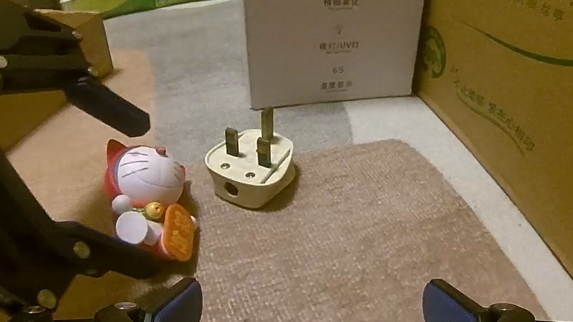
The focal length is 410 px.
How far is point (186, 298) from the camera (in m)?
0.11
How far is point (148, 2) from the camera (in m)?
0.50
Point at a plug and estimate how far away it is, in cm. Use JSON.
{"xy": [250, 166], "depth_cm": 23.1}
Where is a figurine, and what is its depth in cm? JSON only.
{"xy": [143, 181], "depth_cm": 19.4}
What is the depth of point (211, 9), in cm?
49.3
